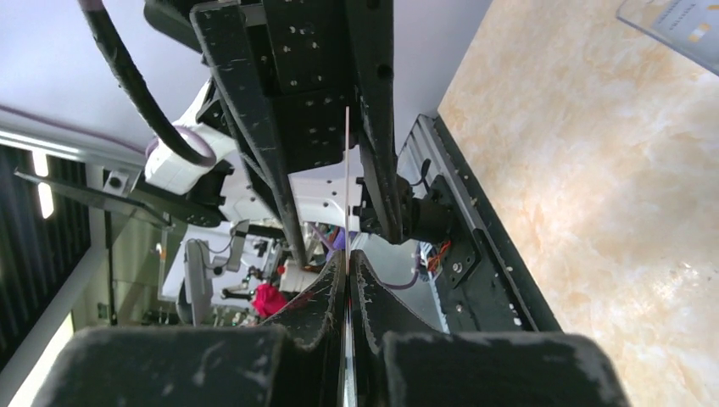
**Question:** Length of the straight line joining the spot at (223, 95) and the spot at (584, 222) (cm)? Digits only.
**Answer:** 32.7

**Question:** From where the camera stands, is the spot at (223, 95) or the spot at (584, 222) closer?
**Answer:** spot at (223, 95)

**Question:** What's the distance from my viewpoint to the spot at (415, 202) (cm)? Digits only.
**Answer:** 54.1

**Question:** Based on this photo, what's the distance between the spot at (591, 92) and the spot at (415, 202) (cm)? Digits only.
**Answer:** 25.7

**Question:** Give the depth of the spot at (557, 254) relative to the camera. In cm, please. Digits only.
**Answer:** 35.9

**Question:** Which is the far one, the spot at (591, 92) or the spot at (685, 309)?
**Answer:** spot at (591, 92)

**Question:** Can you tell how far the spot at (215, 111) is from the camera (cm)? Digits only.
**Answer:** 33.0

